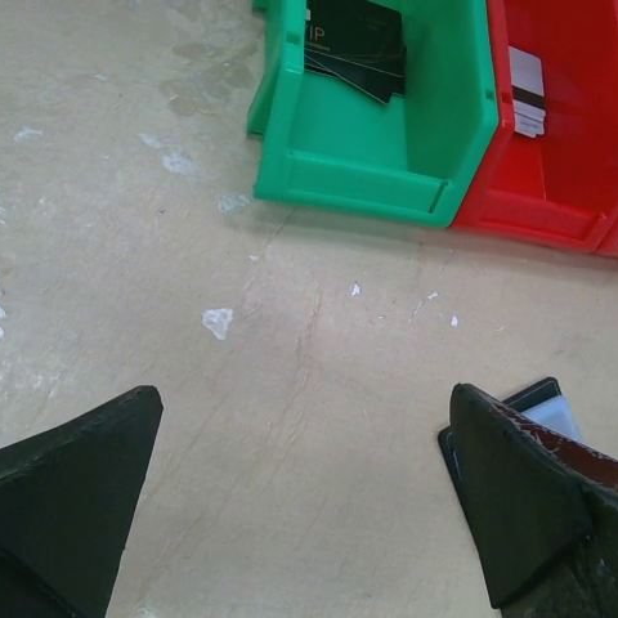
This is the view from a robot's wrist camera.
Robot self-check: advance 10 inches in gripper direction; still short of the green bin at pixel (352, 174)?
no
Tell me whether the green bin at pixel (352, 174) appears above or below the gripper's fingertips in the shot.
above
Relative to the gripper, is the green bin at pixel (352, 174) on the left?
no
